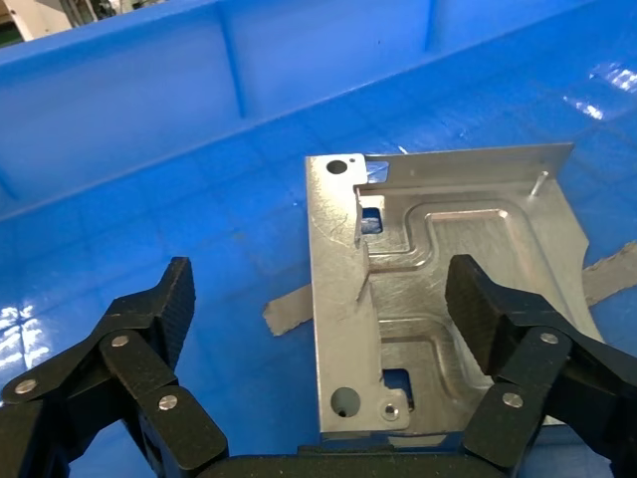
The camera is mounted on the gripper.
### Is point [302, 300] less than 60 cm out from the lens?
Yes.

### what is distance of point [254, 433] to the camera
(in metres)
About 0.195 m.

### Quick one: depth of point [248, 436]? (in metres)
About 0.194 m.

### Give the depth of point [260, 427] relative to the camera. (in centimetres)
About 19.7 cm.

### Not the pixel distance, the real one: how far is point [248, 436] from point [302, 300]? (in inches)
About 3.0 in.

